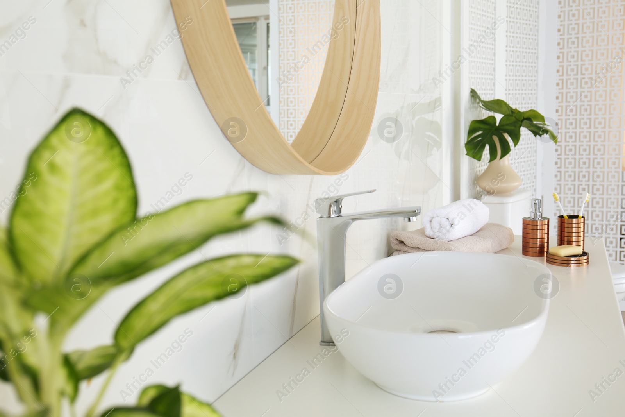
Estimate the camera's range to the white vessel sink. Roughly is fine.
5 ft

Is the beige vase more than 0.37 ft wide, edge to edge?
yes

Measure longest side of the folded beige towel at pixel [463, 244]. Roughly is fine.
1 ft

check: width of the soap dispenser pump < 0.4 ft?
yes

